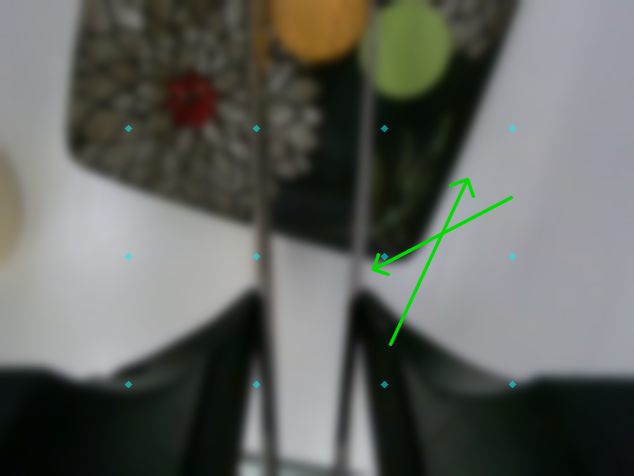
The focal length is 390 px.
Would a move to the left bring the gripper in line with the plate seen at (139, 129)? Yep.
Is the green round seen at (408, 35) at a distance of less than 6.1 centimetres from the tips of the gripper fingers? Nope.
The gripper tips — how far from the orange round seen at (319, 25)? 13.1 centimetres.
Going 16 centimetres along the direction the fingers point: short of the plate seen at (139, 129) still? Nope.
